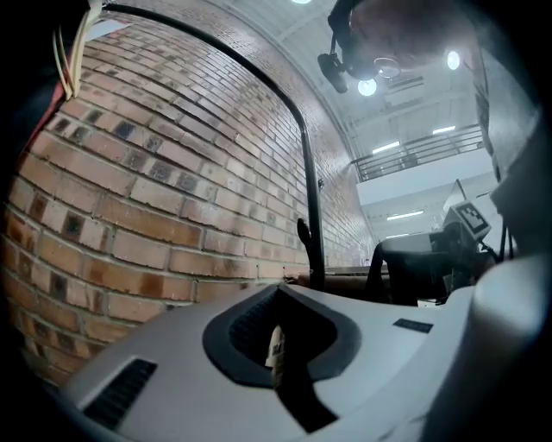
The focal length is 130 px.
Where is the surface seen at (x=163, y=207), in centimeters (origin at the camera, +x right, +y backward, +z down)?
(-24.8, -23.1, -2.8)

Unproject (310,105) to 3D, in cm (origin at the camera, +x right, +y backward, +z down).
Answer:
(49.7, -152.7, -169.3)

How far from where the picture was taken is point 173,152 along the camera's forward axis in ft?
0.840

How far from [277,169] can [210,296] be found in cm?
53.4

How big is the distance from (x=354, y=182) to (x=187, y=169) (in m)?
3.382

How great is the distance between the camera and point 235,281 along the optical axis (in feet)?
1.076

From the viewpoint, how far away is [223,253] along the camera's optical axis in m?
0.320

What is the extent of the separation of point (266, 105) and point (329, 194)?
2.637 ft

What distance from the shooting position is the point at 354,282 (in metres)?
0.284

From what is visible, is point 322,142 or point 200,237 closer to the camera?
point 200,237

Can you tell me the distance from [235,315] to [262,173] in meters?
0.487

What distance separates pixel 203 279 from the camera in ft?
0.875

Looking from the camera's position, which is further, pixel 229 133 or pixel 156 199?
pixel 229 133

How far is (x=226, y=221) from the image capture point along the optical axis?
13.51 inches

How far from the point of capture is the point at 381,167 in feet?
10.423

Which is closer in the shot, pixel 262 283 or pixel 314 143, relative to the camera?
pixel 262 283

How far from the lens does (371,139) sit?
3.974m
